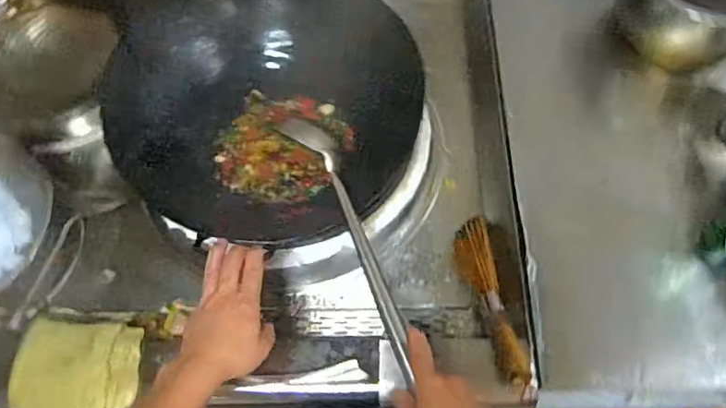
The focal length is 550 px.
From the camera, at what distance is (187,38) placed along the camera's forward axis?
81.9 cm

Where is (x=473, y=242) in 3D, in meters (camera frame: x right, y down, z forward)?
(0.154, 0.053, 0.761)

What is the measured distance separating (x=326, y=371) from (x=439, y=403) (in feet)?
0.645

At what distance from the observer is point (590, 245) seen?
4.011ft

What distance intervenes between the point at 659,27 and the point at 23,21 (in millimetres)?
1065

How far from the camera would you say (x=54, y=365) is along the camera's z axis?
68.2 cm

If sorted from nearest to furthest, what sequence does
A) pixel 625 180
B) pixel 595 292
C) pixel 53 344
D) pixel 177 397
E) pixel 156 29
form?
pixel 177 397
pixel 53 344
pixel 156 29
pixel 625 180
pixel 595 292

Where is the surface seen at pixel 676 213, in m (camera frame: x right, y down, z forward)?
(0.606, 0.019, 1.035)

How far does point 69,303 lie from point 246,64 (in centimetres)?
47.0

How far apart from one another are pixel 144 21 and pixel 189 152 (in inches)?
7.56

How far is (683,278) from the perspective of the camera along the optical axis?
1079mm

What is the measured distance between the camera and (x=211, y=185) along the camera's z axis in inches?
31.49

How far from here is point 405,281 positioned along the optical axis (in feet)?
2.579

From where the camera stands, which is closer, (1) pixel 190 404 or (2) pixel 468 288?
(1) pixel 190 404

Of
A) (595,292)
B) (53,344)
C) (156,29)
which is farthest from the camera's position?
(595,292)

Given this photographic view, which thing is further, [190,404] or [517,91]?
[517,91]

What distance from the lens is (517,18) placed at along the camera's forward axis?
47.64 inches

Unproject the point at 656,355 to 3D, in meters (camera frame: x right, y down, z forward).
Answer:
(0.644, 0.334, 1.186)

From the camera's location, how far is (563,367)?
4.308ft

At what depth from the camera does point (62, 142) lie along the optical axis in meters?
0.878

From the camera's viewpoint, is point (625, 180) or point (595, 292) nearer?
point (625, 180)

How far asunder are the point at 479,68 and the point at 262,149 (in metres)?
0.367

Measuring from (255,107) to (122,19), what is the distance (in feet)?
0.714
